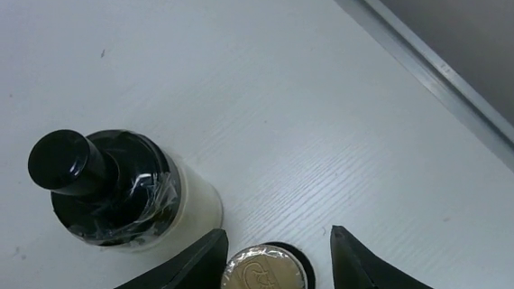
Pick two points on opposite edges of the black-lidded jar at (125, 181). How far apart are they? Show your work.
Actual span ≈ 5.5 cm
Opposite edges: (119, 246), (130, 131)
Apparent span = √((130 - 119)² + (246 - 131)²) = 116 px
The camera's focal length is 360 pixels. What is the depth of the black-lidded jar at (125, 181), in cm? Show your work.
Depth = focal length × actual span / apparent span = 360 × 5.5 / 116 = 17.1 cm
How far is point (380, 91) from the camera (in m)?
0.29
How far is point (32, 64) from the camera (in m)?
0.31
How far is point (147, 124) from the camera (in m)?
0.29
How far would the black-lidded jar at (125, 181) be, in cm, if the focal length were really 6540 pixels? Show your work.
Depth = focal length × actual span / apparent span = 6540 × 5.5 / 116 = 310.1 cm
